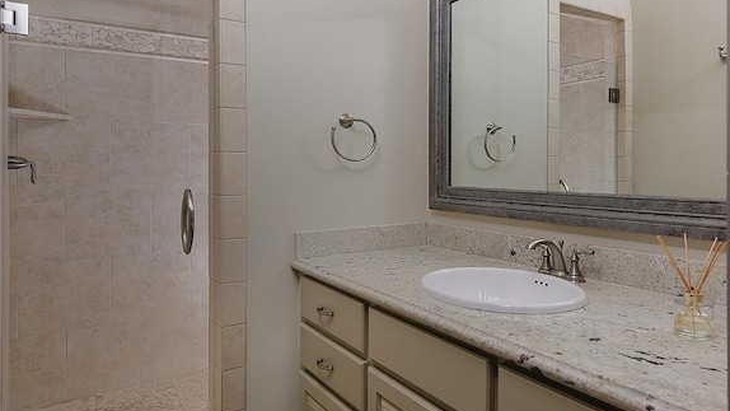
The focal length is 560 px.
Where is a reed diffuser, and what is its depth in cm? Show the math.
Position in the image: (692, 295)
Opposite edges: (687, 236), (693, 337)
Span in pixels = √((693 - 687)² + (337 - 236)²) = 101 px
Real span ≈ 21.3 cm
Distance from the camera = focal length × real span / span in pixels = 560 × 21.3 / 101 = 118.1 cm
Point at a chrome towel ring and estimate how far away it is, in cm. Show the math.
Position in the image: (347, 125)
Opposite edges: (341, 115), (364, 159)
Span in pixels = √((364 - 341)² + (159 - 115)²) = 50 px
Real span ≈ 17.5 cm
Distance from the camera = focal length × real span / span in pixels = 560 × 17.5 / 50 = 196.0 cm
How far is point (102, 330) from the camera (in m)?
2.54
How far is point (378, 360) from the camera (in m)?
1.49
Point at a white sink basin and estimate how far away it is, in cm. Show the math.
Position in the image: (504, 290)
Opposite edges: (422, 283), (588, 298)
Span in pixels = √((588 - 422)² + (298 - 283)²) = 167 px
Real span ≈ 48.1 cm
Distance from the camera = focal length × real span / span in pixels = 560 × 48.1 / 167 = 161.3 cm
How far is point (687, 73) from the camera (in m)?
1.41
